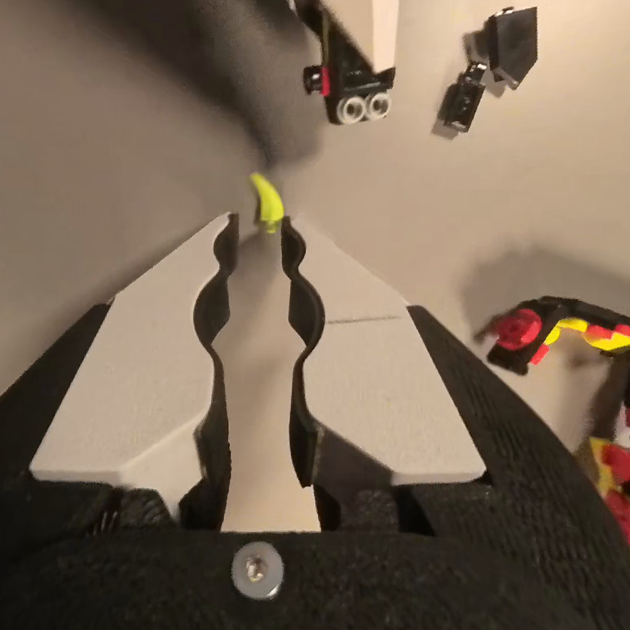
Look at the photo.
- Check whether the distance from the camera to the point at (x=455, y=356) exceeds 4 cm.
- Yes.
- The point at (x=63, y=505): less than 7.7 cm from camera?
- Yes.
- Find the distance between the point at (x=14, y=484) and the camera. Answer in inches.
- About 2.4 in.
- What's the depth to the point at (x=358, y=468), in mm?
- About 72 mm.
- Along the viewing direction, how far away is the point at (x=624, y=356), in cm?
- About 17.4 cm.
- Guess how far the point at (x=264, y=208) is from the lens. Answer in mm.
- About 148 mm.
